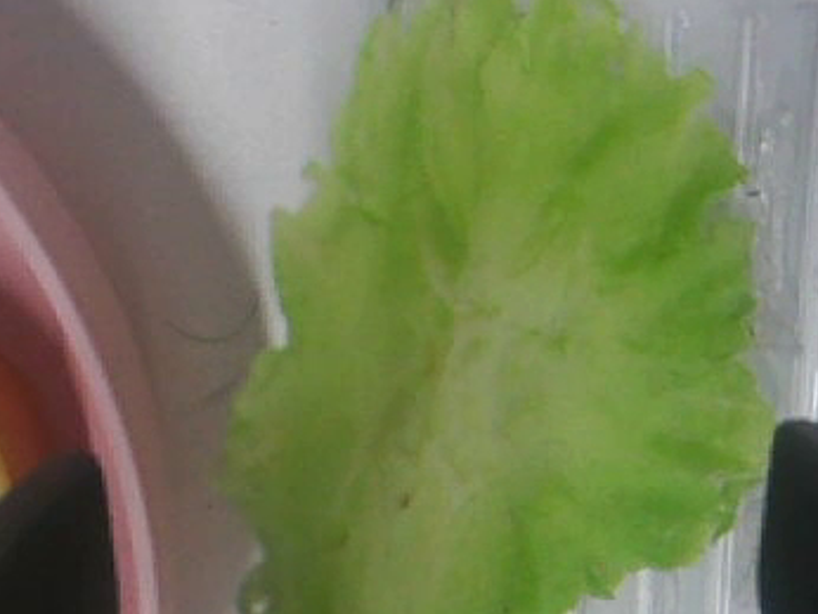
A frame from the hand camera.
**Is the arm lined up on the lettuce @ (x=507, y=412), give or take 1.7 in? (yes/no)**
yes

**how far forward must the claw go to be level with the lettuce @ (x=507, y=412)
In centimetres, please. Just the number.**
4.6

